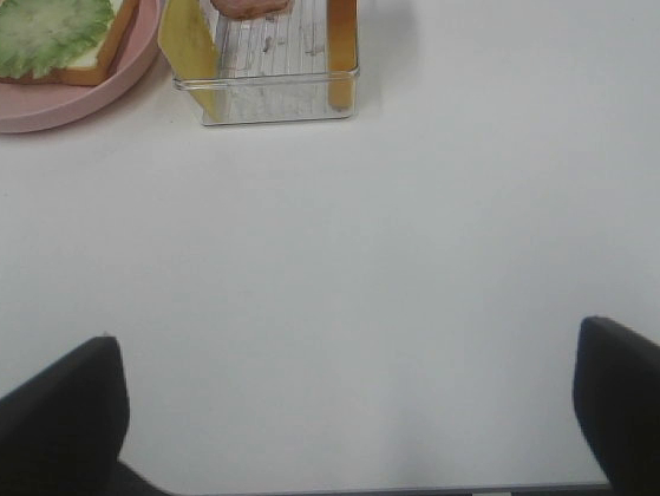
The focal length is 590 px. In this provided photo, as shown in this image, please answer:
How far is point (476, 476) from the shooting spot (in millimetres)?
308

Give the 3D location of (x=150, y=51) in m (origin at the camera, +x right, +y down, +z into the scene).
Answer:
(-0.143, -0.156, 0.467)

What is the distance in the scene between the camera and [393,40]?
1.584ft

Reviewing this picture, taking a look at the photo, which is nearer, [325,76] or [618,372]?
[618,372]

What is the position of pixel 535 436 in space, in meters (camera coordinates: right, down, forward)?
(0.107, 0.098, 0.315)

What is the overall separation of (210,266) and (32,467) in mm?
297

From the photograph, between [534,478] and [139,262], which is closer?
[534,478]

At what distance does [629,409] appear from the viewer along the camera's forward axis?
0.102 m

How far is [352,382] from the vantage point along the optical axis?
337 millimetres

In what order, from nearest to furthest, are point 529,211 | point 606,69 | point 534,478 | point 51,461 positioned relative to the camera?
point 51,461 → point 534,478 → point 529,211 → point 606,69

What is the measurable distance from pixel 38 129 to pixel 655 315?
1.437ft

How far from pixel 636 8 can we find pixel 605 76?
0.088 meters

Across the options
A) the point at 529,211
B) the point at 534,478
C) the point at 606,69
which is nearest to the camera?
the point at 534,478

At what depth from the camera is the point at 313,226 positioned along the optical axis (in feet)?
1.291

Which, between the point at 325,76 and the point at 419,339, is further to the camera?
the point at 325,76

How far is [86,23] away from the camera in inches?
18.82

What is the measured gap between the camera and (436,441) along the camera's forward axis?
0.318 meters

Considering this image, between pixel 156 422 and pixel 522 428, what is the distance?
198mm

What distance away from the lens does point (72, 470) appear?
0.101 meters

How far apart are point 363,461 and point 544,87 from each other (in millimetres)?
301

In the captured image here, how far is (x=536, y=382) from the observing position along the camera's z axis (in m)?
0.329

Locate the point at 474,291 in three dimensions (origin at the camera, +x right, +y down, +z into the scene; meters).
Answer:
(0.087, 0.026, 0.359)

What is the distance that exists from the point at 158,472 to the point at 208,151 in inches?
8.68
